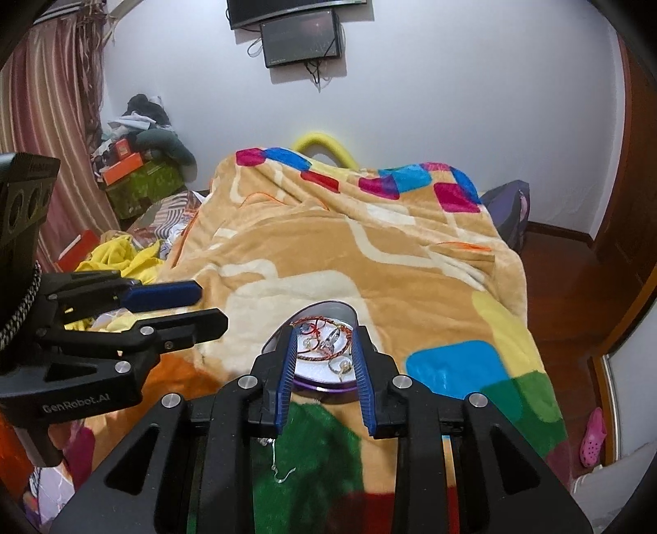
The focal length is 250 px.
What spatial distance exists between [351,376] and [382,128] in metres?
1.334

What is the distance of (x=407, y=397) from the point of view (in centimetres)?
7.0

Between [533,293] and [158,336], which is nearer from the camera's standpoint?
[158,336]

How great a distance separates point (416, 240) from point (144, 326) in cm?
46.6

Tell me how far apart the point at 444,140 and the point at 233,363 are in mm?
1418

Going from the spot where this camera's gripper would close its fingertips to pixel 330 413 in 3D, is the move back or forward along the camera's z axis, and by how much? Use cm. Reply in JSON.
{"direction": "forward", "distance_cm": 5.4}

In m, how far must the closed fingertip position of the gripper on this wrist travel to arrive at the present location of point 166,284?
0.109

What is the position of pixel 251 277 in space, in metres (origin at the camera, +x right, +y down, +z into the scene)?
(-0.093, 0.008, 0.337)

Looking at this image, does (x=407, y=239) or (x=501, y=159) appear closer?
(x=407, y=239)

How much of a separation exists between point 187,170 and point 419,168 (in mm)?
1638

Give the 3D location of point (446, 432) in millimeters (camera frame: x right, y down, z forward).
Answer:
(41, 52, 62)

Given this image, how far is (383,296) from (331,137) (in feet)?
4.075

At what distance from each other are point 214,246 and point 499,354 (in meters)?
0.511

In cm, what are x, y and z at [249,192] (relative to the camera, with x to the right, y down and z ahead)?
(-17.7, -20.1, 60.4)

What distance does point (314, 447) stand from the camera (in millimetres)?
166

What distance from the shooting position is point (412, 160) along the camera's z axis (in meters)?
1.254

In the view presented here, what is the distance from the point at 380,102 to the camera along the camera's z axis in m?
1.078

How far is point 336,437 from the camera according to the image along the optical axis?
0.167 meters

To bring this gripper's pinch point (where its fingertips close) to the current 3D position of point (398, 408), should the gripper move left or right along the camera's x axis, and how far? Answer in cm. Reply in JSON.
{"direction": "right", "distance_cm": 2.4}

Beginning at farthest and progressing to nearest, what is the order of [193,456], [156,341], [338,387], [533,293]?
[533,293], [338,387], [156,341], [193,456]

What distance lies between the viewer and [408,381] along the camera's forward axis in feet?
0.252

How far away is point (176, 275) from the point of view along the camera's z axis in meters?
0.388

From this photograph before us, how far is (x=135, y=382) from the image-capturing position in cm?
7.1

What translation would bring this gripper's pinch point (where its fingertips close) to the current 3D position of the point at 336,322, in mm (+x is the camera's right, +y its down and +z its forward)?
(15, 14, 122)

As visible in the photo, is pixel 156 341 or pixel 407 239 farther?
pixel 407 239

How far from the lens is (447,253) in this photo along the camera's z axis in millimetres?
402

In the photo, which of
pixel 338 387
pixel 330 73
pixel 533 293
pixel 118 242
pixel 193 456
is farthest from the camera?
pixel 330 73
